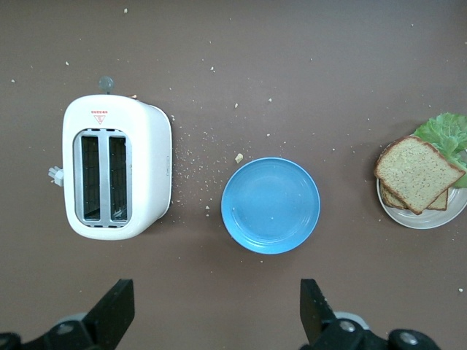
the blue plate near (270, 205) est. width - 19.9 centimetres.
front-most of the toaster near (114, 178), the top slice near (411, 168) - The toaster.
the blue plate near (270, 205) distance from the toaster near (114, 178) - 30.4 centimetres.
